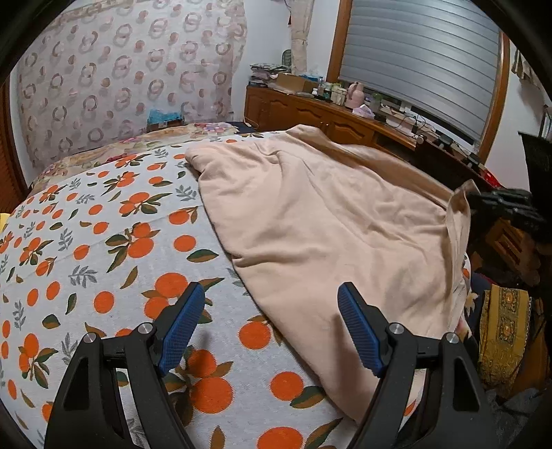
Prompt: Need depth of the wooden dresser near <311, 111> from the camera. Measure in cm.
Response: 140.9

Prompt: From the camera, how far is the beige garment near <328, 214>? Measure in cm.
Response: 21.6

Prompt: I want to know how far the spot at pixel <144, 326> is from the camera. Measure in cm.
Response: 7.0

